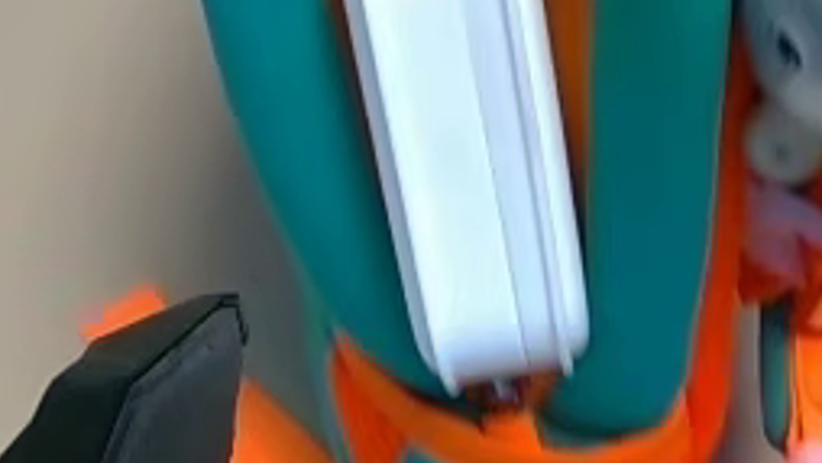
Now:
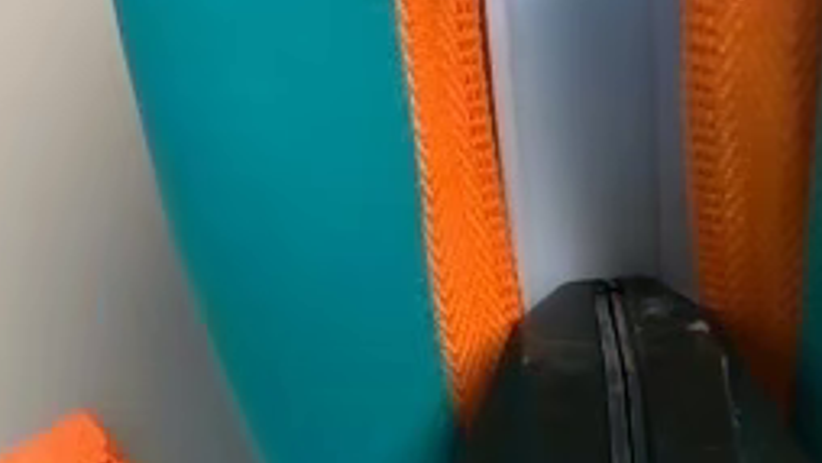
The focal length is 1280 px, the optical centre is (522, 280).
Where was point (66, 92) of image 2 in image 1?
[140, 60]
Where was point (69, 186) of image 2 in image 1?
[149, 126]
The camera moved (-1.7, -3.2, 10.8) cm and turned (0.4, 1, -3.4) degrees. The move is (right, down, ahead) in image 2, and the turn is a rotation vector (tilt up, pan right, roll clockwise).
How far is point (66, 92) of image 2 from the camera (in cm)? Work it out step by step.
Same point in image 1: (140, 60)
Lens distortion: small
Without the rotation = (140, 60) rotated by (-0.4, -1, 3.4) degrees = (130, 45)
Shift in x = 130 - 66 = 64 px
Pixels from centre = 130 - 522 = -392 px
Depth = (focal length · move right - pixels from centre · move ahead) / shift = (1280 · (-1.7) - (-392) · 10.8) / 64 = (-2176 - (-4233.6)) / 64 = 2057.6 / 64 = 32.1 cm
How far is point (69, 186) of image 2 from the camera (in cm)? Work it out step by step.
Same point in image 1: (149, 126)
Lens distortion: small
Without the rotation = (149, 126) rotated by (-0.4, -1, 3.4) degrees = (135, 112)
Shift in y = 112 - 186 = -74 px
Pixels from centre = 112 - 280 = -168 px
Depth = (focal length · move down - pixels from centre · move ahead) / shift = (1280 · (-3.2) - (-168) · 10.8) / (-74) = (-4096 - (-1814.4)) / (-74) = -2281.6 / (-74) = 30.8 cm
